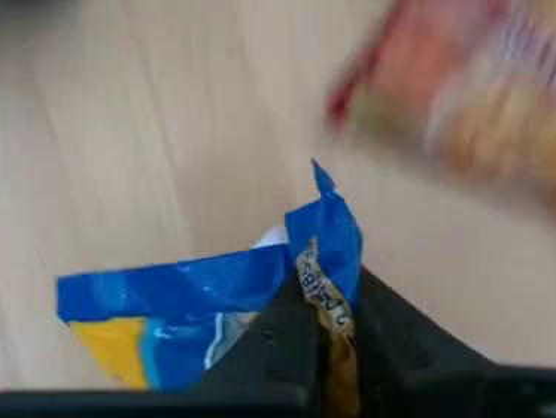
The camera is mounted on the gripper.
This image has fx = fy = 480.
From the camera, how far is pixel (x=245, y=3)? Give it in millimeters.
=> 203 millimeters
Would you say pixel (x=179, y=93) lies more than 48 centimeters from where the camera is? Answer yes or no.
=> no
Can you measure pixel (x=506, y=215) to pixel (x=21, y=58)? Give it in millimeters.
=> 216 millimeters
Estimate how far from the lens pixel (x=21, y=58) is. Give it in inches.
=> 8.3 inches
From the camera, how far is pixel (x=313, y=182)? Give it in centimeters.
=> 20.0 centimeters
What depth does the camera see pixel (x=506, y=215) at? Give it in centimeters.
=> 19.5 centimeters
